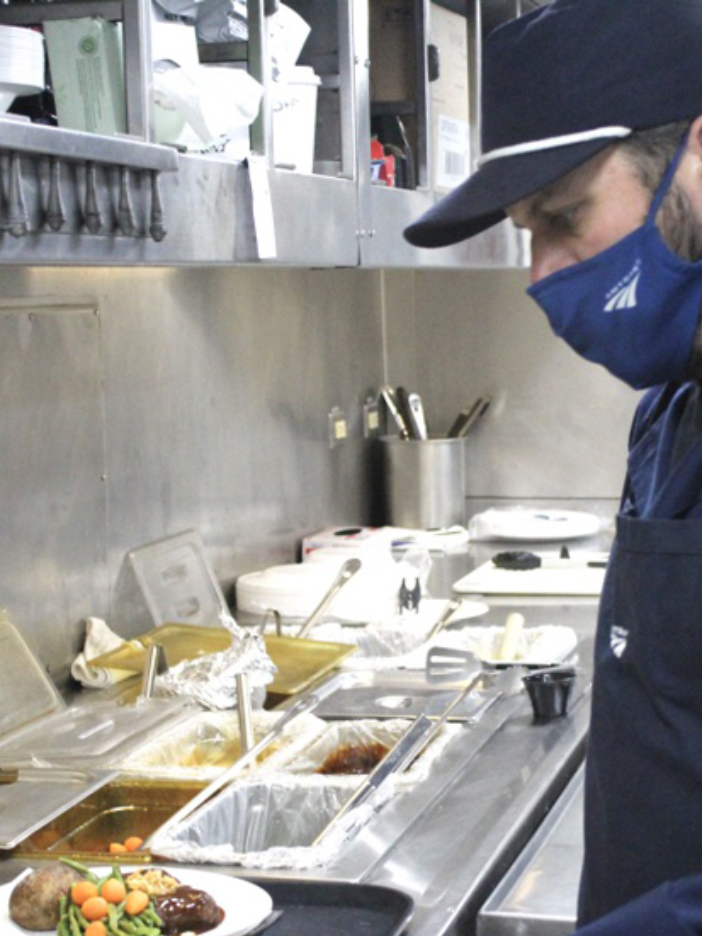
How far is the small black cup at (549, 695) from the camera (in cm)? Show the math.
Endpoints: (548, 667), (548, 723)
Actual size ≈ 8.8 cm
Apparent size = 723 - 667 = 56 px
Focal length ≈ 1670 px
Distance = focal length * actual size / apparent size = 1670 * 8.8 / 56 = 262.4 cm
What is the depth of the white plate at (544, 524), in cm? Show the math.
Endpoints: (468, 522), (603, 527)
Actual size ≈ 34.7 cm
Apparent size = sqrt((603 - 468)^2 + (527 - 522)^2) = 135 px
Distance = focal length * actual size / apparent size = 1670 * 34.7 / 135 = 429.3 cm
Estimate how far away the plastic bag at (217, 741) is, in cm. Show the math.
Endpoints: (117, 767), (326, 723)
Actual size ≈ 31.9 cm
Apparent size = sqrt((326 - 117)^2 + (767 - 723)^2) = 214 px
Distance = focal length * actual size / apparent size = 1670 * 31.9 / 214 = 248.9 cm
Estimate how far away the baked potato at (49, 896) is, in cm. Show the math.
Endpoints: (59, 862), (24, 929)
Actual size ≈ 7.7 cm
Apparent size = sqrt((59 - 24)^2 + (929 - 862)^2) = 76 px
Distance = focal length * actual size / apparent size = 1670 * 7.7 / 76 = 169.2 cm
